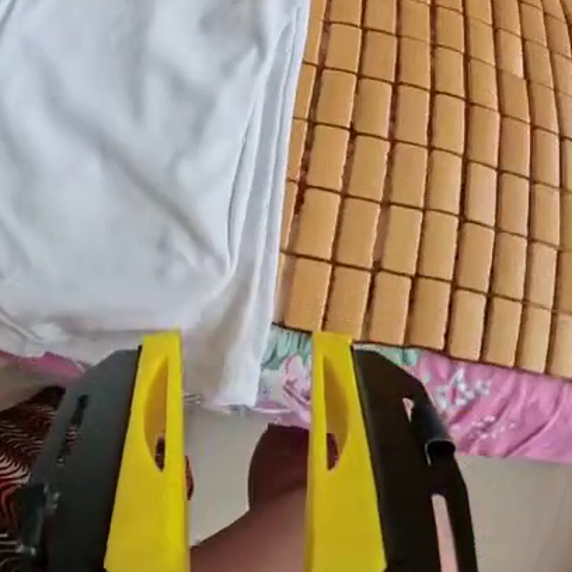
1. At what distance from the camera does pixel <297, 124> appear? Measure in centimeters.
23.5 cm.
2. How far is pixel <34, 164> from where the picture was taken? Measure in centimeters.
22.6 cm.
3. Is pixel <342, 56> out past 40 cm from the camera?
Nope.
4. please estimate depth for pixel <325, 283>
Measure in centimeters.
22.7 cm.
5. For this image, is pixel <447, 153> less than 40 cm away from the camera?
Yep.
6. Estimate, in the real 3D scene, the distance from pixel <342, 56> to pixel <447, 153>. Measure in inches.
3.6 in.
